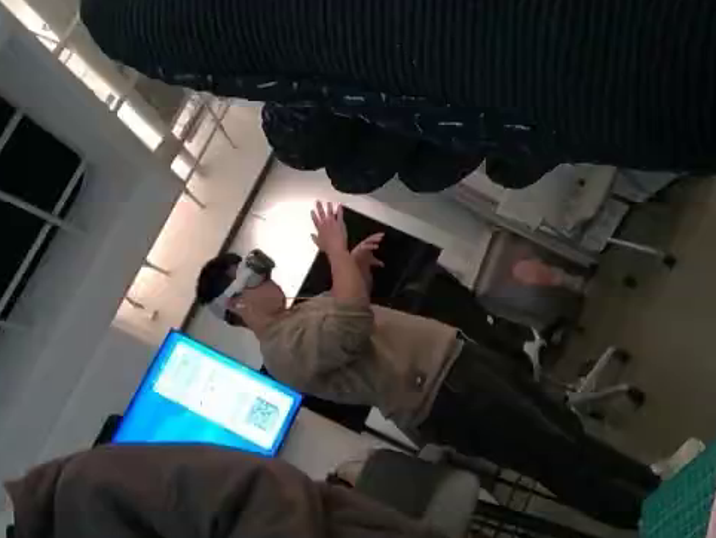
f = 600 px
Camera-to-point column 575, row 66 range?

0.062 m

Camera-to-point column 299, row 67 range?

0.078 m

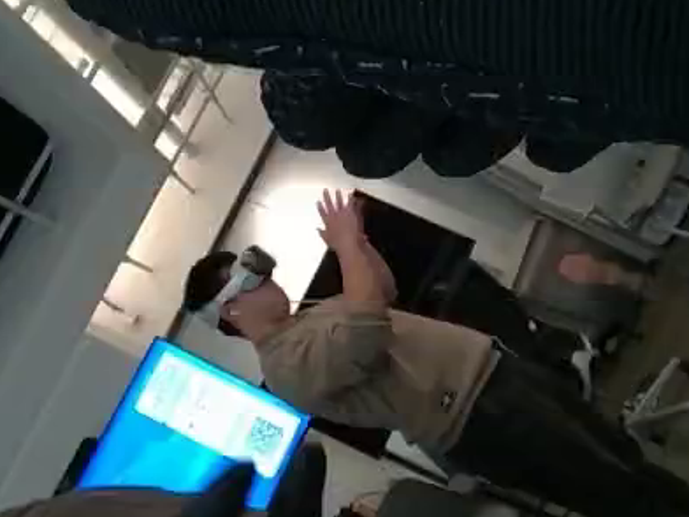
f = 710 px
Camera-to-point column 380, row 368 range?

1.429 m

Camera-to-point column 345, row 375 range?

1.387 m

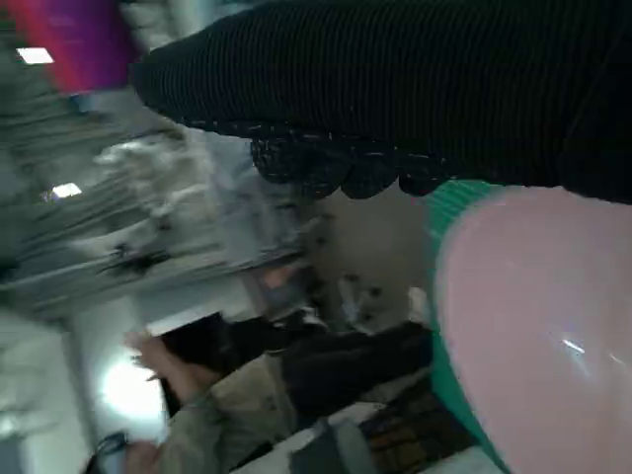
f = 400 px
Camera-to-point column 551, row 455 range?

0.233 m

Camera-to-point column 501, row 328 range?

0.268 m

